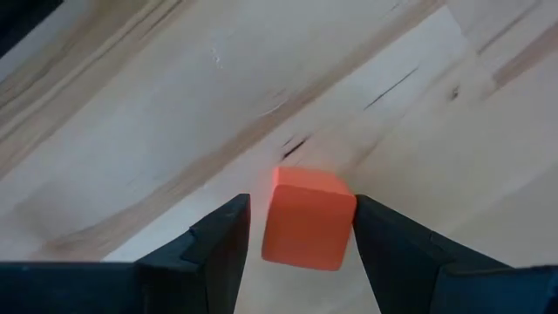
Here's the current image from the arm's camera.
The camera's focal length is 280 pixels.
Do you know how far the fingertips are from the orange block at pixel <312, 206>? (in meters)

0.012 meters

